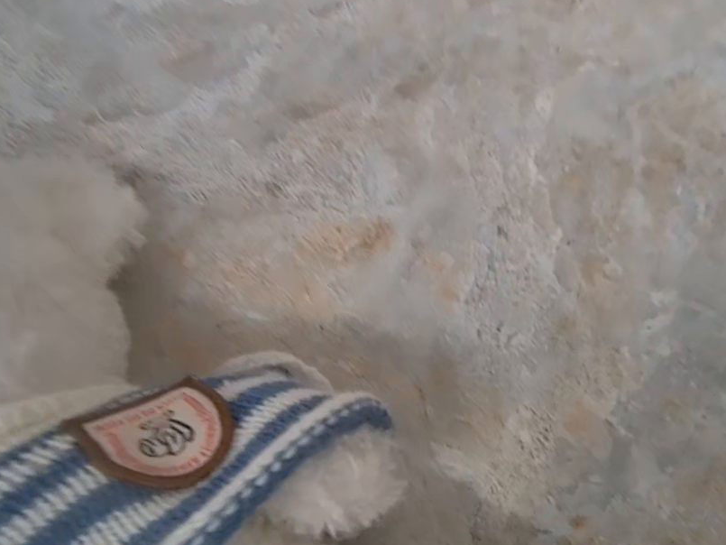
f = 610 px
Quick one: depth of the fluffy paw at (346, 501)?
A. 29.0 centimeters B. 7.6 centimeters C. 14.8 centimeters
C.

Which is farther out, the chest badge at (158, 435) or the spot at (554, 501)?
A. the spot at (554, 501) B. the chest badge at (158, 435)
A.

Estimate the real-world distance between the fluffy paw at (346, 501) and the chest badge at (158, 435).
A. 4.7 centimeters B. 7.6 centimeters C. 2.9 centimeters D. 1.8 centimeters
A.

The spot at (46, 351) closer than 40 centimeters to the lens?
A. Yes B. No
A.

